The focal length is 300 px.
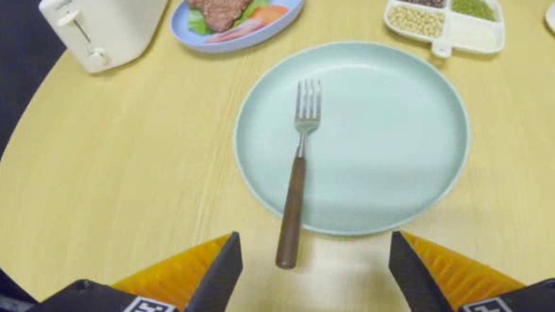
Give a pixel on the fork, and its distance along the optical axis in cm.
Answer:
[296,168], 23.4 cm

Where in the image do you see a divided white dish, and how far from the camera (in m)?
[445, 16], 0.299 m

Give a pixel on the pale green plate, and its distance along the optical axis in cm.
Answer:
(411,139), 24.8 cm

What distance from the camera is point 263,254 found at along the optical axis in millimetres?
233

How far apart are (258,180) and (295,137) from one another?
0.059 metres

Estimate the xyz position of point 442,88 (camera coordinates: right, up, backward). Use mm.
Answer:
(153, 69, -246)

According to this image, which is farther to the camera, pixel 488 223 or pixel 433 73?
pixel 433 73

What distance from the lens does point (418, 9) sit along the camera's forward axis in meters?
0.319

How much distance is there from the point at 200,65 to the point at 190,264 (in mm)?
313

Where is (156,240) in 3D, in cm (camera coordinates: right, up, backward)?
(-11.3, -9.3, -25.6)

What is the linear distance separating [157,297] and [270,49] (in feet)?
1.108

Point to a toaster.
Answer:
[107,7]

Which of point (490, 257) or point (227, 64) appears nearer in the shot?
point (490, 257)

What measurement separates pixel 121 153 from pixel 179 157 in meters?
0.082

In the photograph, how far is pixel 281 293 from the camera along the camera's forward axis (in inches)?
8.37

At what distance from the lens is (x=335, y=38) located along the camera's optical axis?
1.128ft

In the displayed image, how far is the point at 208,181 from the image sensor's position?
277 mm

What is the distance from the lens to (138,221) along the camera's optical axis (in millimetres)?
269

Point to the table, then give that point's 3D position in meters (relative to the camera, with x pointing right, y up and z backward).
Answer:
(109,157), at (-0.198, -0.011, -0.317)

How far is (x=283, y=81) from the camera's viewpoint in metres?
0.303

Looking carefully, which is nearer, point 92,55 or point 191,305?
point 191,305

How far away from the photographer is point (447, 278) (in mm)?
95
